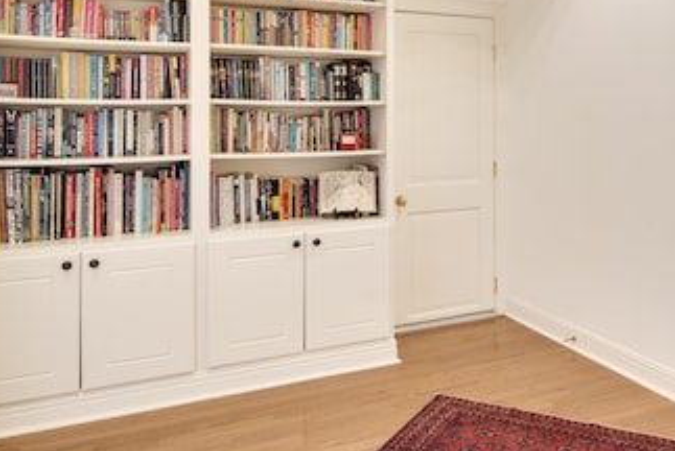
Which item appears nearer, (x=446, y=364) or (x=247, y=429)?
(x=247, y=429)

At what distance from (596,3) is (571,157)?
869 millimetres

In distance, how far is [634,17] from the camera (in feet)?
9.54

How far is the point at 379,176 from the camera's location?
361cm

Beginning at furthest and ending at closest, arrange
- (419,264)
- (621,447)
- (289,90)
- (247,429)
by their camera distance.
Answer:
(419,264), (289,90), (247,429), (621,447)

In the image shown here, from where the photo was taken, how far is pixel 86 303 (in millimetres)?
3056

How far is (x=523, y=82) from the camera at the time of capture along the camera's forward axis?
155 inches

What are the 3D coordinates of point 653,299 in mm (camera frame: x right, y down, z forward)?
(1535, 368, 2947)

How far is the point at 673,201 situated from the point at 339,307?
176 cm

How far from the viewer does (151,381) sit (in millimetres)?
3204

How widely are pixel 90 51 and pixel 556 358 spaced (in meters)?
2.86

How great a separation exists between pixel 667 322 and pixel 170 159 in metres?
2.46

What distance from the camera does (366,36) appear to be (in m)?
3.54

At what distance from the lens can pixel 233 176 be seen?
3.48 metres

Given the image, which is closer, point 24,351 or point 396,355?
point 24,351

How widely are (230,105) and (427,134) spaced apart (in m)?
1.28

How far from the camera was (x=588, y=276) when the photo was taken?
135 inches

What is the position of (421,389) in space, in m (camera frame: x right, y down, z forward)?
(0.42, 0.79, 3.19)

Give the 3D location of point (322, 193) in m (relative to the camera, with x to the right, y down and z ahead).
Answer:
(-0.06, -0.18, 3.53)

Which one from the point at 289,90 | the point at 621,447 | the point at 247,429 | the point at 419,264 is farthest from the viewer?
the point at 419,264

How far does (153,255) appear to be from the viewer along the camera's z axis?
312 centimetres

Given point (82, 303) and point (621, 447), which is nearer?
point (621, 447)

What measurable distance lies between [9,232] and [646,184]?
2895mm
